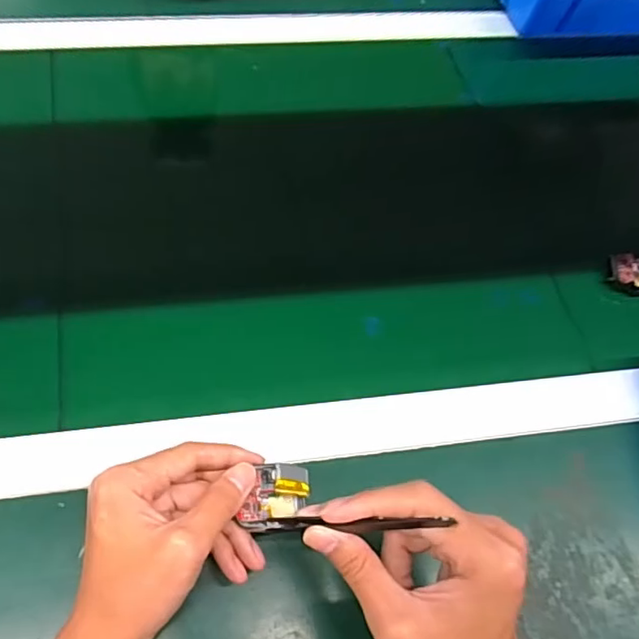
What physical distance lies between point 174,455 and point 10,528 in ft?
0.411

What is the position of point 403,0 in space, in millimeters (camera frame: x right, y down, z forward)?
(82, -349, 706)

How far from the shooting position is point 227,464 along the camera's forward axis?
32.2cm

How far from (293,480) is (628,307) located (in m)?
0.366

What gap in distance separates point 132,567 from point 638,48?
29.98 inches

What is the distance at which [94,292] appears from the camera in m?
0.915

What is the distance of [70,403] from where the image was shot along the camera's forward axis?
14.68 inches

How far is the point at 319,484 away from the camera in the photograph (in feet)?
1.257

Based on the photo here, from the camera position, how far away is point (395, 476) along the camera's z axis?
396mm

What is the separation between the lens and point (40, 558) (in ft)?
1.018

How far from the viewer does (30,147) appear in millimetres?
784

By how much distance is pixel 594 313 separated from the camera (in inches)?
20.62

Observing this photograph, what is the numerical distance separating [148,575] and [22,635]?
0.352ft

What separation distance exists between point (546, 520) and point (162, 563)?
0.888ft

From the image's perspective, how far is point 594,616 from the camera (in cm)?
37.8

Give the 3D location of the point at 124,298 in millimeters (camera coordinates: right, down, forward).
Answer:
(-349, -32, 958)

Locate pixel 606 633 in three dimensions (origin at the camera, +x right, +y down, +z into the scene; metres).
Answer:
(0.176, 0.202, 0.374)
